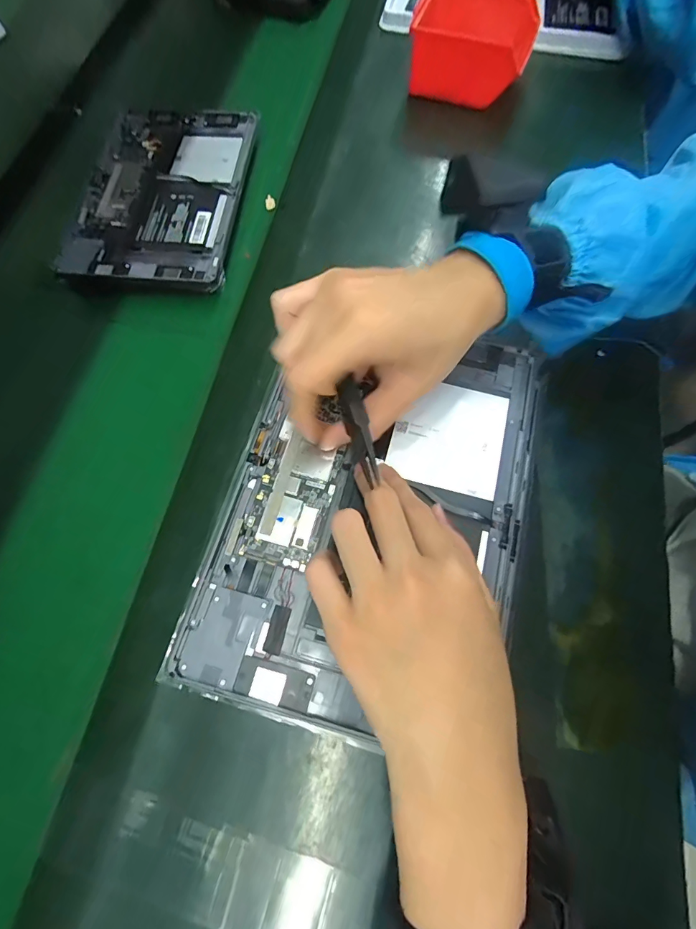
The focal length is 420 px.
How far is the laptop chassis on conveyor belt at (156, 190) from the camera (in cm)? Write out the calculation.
Opposite edges: (56, 274), (255, 114)
True size ≈ 27.9 cm
Apparent size = sqrt((255 - 56)^2 + (274 - 114)^2) = 255 px
Depth = focal length * true size / apparent size = 420 * 27.9 / 255 = 46.0 cm
